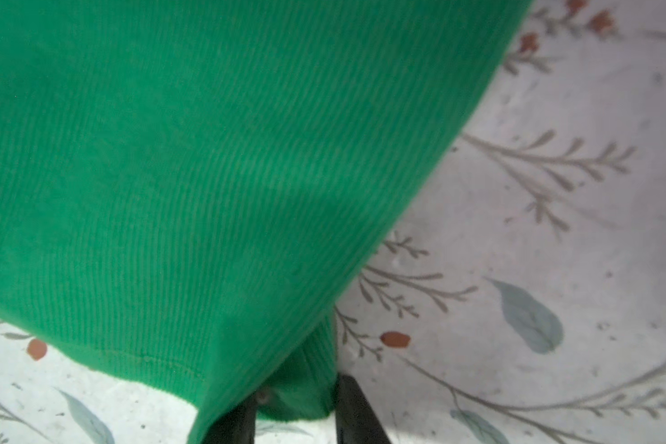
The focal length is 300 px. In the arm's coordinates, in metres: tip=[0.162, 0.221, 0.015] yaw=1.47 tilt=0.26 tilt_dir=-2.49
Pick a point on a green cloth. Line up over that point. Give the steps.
Green cloth: at (171, 146)
Going straight down, the gripper lands at: (293, 394)
Error right in the picture ~ -0.028 m
Error up in the picture ~ 0.071 m
Picture right, in the arm's axes = (cos(yaw), sin(yaw)) = (cos(1.47), sin(1.47)) = (0.101, 0.995)
Picture up, in the arm's axes = (-sin(yaw), cos(yaw)) = (-0.995, 0.101)
Move = error right * picture right + error up * picture up = -0.028 * (0.101, 0.995) + 0.071 * (-0.995, 0.101) = (-0.073, -0.021) m
New position = tip + move = (0.162, 0.221) + (-0.073, -0.021) = (0.089, 0.200) m
Distance to move = sqrt((-0.073)**2 + (-0.021)**2) = 0.076 m
Lined up before moving (within 0.02 m)? 0.076 >= 0.02, so no
